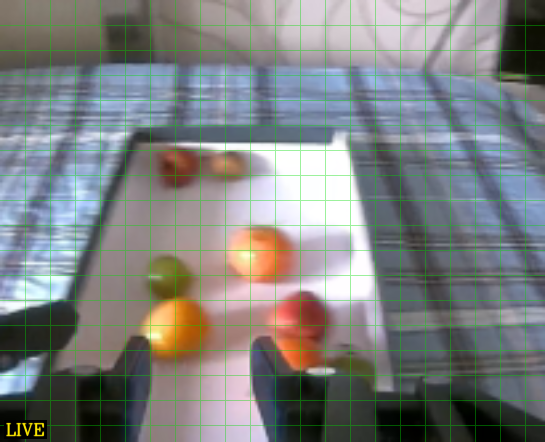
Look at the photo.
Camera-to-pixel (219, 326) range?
0.314 m
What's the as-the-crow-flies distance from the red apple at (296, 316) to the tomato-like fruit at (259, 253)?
0.057 m
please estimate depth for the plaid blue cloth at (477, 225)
0.399 m
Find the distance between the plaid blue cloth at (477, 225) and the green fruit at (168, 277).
0.242 m
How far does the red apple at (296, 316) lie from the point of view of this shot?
0.285 m
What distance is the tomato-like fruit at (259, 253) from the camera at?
0.328 m
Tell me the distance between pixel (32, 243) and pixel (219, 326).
0.170 m
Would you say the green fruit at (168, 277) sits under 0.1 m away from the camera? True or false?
false
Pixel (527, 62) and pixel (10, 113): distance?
0.641 m
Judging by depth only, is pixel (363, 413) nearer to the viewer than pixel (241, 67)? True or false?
true
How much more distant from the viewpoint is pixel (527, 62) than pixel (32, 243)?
0.250 m
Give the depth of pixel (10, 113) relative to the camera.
0.522 m
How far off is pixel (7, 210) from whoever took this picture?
0.407 m
